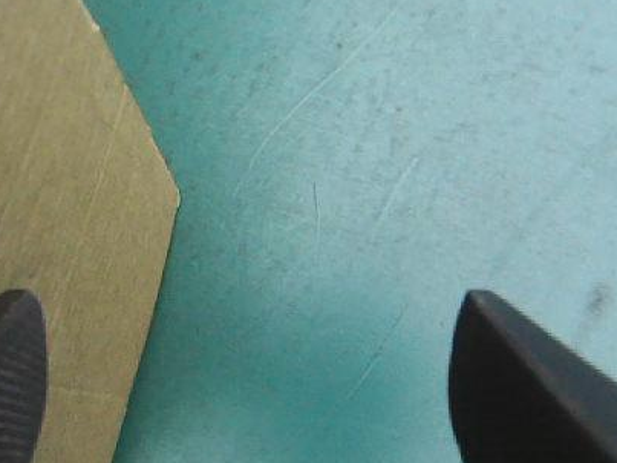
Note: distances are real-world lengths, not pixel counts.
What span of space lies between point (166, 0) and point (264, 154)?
69 mm

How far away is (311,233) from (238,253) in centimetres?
2.6

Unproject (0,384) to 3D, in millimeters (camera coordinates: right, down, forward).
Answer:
(-41, 20, 102)

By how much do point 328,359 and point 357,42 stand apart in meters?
0.111

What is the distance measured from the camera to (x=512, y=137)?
26.5cm

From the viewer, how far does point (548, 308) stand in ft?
0.852

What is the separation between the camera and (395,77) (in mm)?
267

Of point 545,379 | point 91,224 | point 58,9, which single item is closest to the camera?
point 545,379

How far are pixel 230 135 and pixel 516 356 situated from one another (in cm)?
18.0

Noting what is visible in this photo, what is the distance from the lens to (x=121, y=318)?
21.9cm

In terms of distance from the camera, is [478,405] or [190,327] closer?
[478,405]

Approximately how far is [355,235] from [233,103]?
6.4 centimetres

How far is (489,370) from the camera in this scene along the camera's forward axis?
0.364 ft

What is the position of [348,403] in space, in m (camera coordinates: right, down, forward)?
(0.012, 0.055, 0.257)

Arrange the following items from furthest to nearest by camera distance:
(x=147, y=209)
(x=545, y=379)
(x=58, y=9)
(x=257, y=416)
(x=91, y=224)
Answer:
(x=257, y=416) → (x=147, y=209) → (x=91, y=224) → (x=58, y=9) → (x=545, y=379)

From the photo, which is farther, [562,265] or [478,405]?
[562,265]

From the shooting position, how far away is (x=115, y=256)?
0.637ft

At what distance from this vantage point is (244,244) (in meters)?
0.263

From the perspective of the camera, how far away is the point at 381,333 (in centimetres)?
26.0

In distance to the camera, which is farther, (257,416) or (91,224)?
(257,416)

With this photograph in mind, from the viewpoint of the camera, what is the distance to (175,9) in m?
0.271

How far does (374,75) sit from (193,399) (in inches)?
5.00

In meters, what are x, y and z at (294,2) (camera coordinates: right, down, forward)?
(-0.005, -0.083, 0.270)
